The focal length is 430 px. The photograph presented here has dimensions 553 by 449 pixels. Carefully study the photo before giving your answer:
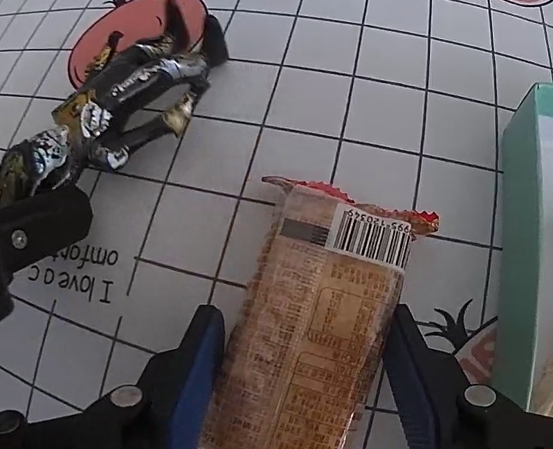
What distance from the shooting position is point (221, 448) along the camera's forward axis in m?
0.108

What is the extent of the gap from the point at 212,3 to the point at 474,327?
189 mm

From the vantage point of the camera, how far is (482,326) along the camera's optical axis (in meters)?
0.132

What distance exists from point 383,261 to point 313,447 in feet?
0.182

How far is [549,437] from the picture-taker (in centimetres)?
6.3

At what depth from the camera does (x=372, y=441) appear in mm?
123

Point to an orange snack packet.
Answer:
[317,340]

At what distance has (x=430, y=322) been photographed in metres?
0.136

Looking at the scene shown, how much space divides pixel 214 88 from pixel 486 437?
16.0cm

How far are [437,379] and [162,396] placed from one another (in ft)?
0.192

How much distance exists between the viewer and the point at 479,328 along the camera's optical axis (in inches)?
5.22

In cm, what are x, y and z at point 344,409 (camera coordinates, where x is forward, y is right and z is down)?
(10.7, 1.8, 5.1)

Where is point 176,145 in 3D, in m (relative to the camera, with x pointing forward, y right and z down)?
(0.162, -0.039, -0.031)

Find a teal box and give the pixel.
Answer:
[518, 200]

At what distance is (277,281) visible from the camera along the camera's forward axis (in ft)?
0.382

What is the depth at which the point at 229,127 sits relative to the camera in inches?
6.53
